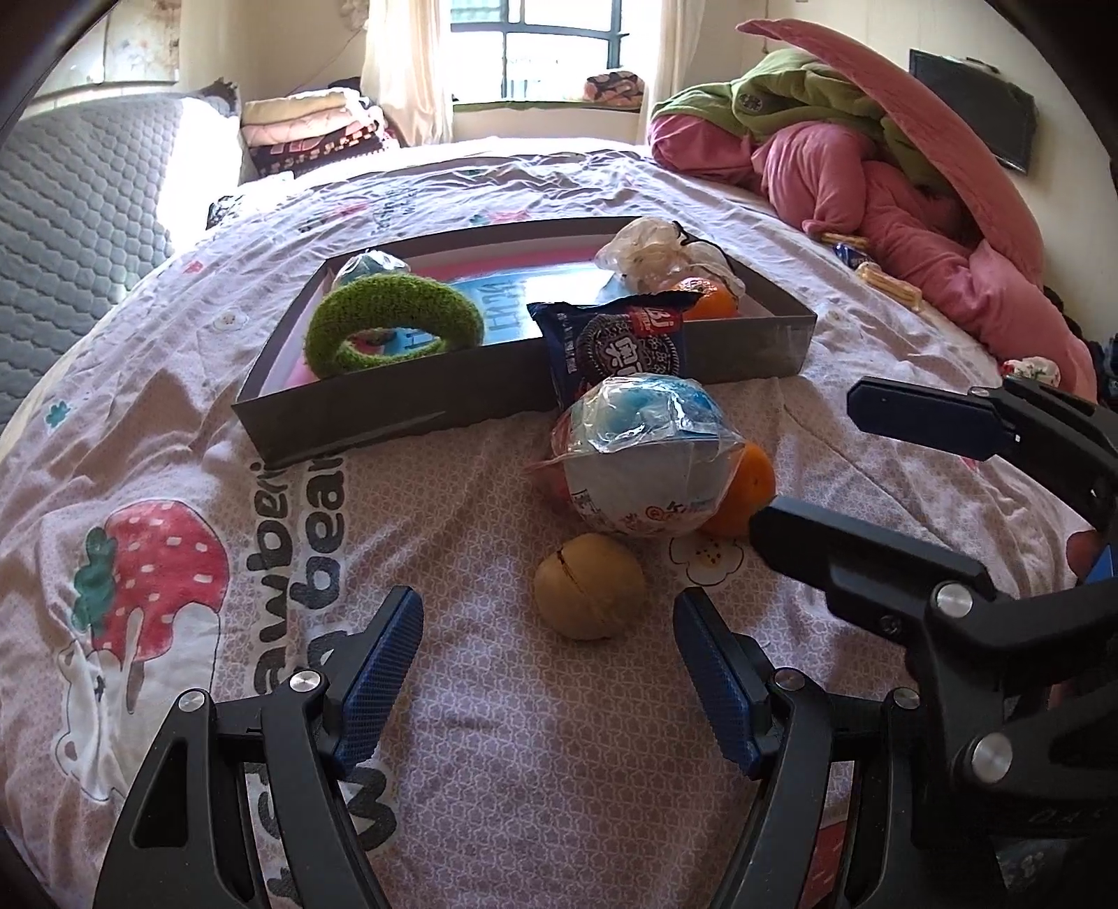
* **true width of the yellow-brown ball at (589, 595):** 3 centimetres
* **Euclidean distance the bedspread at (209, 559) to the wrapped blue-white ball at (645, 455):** 17 centimetres
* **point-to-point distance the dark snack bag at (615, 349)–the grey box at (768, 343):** 11 centimetres
